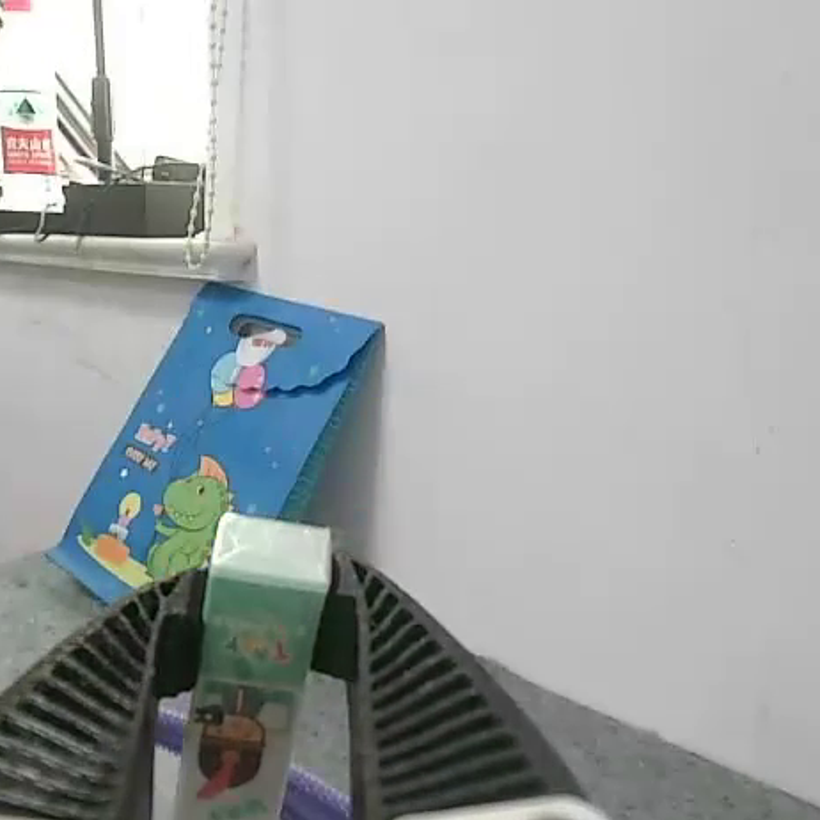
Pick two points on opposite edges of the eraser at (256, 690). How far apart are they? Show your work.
True span: about 1.5 cm
Edges: (196, 682), (300, 696)
Span in the image = sqrt((300 - 196)^2 + (696 - 682)^2) = 105 px
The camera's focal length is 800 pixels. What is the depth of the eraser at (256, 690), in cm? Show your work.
Depth = focal length * true span / span in the image = 800 * 1.5 / 105 = 11.4 cm
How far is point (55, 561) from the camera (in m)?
0.627
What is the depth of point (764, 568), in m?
0.420
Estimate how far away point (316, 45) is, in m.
0.580
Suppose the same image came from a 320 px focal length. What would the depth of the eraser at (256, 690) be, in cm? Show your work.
Depth = focal length * true span / span in the image = 320 * 1.5 / 105 = 4.6 cm
